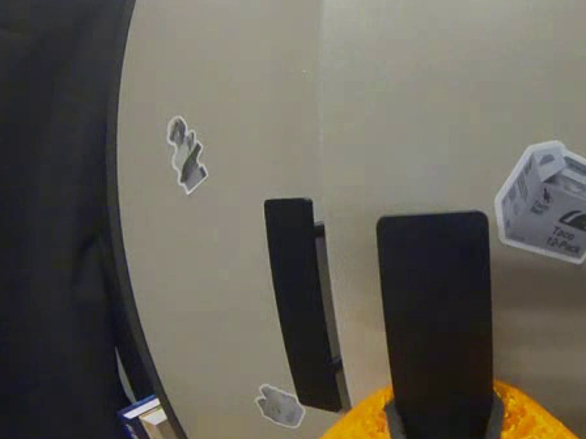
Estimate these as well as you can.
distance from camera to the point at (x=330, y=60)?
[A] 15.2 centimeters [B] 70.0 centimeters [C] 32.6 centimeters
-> A
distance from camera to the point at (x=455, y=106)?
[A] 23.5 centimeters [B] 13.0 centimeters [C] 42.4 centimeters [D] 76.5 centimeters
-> B
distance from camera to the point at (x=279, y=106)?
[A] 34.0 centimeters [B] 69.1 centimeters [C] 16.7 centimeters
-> C
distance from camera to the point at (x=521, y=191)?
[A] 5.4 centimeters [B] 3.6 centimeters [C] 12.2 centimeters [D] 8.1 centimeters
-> C
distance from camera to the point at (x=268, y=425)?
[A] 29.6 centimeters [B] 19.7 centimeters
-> B
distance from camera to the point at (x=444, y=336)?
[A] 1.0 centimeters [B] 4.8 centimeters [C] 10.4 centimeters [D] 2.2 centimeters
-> C
